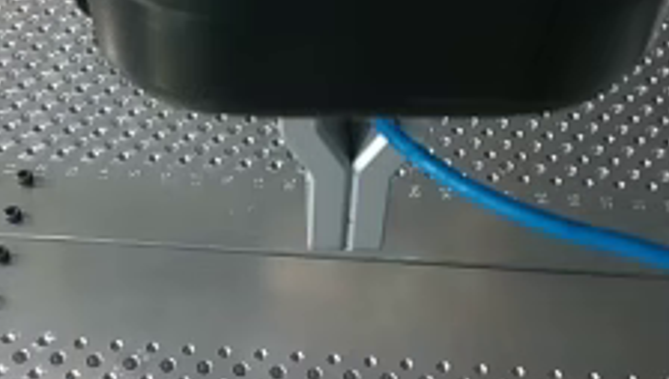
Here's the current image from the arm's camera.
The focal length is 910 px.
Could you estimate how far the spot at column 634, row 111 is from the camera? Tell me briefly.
Estimated at 63.9 centimetres.
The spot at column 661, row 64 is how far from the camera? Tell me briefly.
67.4 centimetres, roughly.
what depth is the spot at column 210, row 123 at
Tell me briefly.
60.8 centimetres.
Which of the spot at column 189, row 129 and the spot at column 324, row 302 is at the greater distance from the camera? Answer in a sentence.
That's the spot at column 189, row 129.
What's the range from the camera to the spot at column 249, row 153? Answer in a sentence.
The depth is 59.1 centimetres.
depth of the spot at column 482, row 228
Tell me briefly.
Estimated at 56.3 centimetres.
